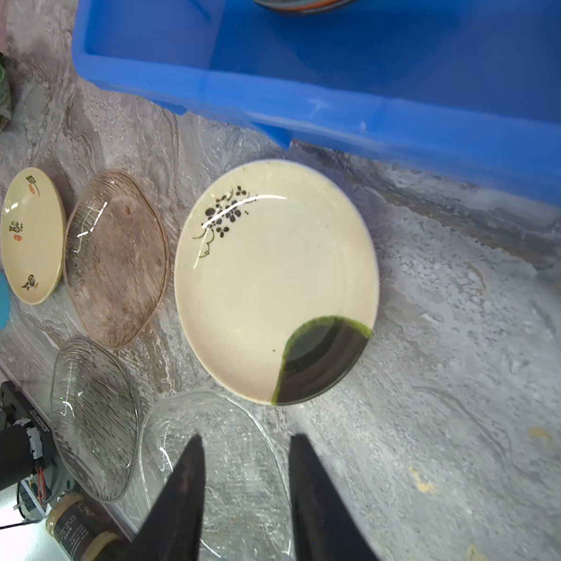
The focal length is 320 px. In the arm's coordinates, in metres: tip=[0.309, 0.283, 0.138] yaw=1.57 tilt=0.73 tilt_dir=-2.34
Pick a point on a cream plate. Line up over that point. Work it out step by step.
Cream plate: pixel (276, 262)
Spot straight below the gripper: (339, 368)
Gap right in the picture ≈ -0.046 m
Gap up in the picture ≈ 0.060 m
Picture right, in the arm's axes = (cos(yaw), sin(yaw)) = (cos(1.57), sin(1.57)) = (0.001, 1.000)
Picture up, in the arm's axes = (-sin(yaw), cos(yaw)) = (-1.000, 0.001)
Move = gap right × picture right + gap up × picture up = -0.046 × (0.001, 1.000) + 0.060 × (-1.000, 0.001) = (-0.060, -0.046) m
New position = tip + move = (0.309, 0.283) + (-0.060, -0.046) = (0.249, 0.237) m
Length of the move = √((-0.060)² + (-0.046)²) = 0.076 m
Lined up before moving (within 0.02 m)? 0.076 ≥ 0.02, so no
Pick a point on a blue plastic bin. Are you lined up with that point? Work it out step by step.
Blue plastic bin: pixel (534, 98)
Spot straight below the gripper: (339, 368)
Gap right in the picture ≈ 0.088 m
Gap up in the picture ≈ 0.126 m
Picture right, in the arm's axes = (cos(yaw), sin(yaw)) = (cos(1.57), sin(1.57)) = (0.001, 1.000)
Picture up, in the arm's axes = (-sin(yaw), cos(yaw)) = (-1.000, 0.001)
Move = gap right × picture right + gap up × picture up = 0.088 × (0.001, 1.000) + 0.126 × (-1.000, 0.001) = (-0.126, 0.088) m
New position = tip + move = (0.309, 0.283) + (-0.126, 0.088) = (0.183, 0.371) m
Length of the move = √((-0.126)² + 0.088²) = 0.154 m
Lined up (within 0.02 m)? 0.154 ≥ 0.02, so no
